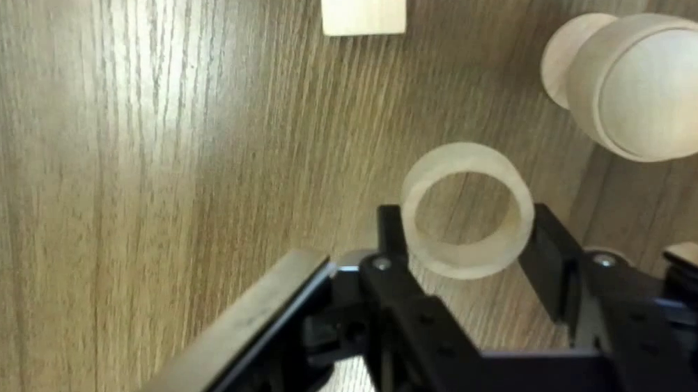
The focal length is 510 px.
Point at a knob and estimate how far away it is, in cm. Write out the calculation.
Pixel: (673, 91)
Endpoints: (644, 13), (644, 162)
Size in the image = 162 - 13 = 149 px
Actual size: about 4.7 cm
Depth = focal length * actual size / size in the image = 510 * 4.7 / 149 = 16.1 cm
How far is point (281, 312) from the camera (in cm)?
10.3
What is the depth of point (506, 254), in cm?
16.1
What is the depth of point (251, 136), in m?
0.22
